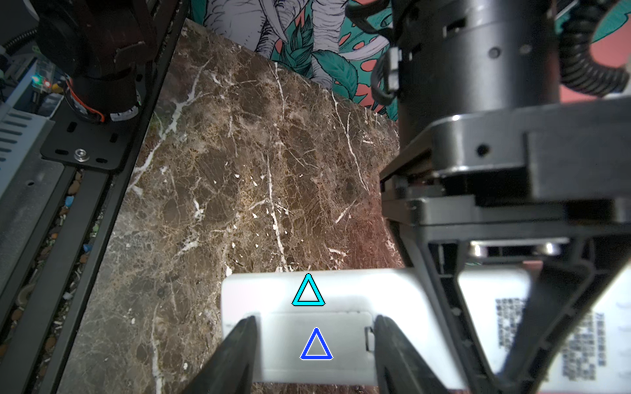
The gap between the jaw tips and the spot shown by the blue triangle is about 1 centimeter.
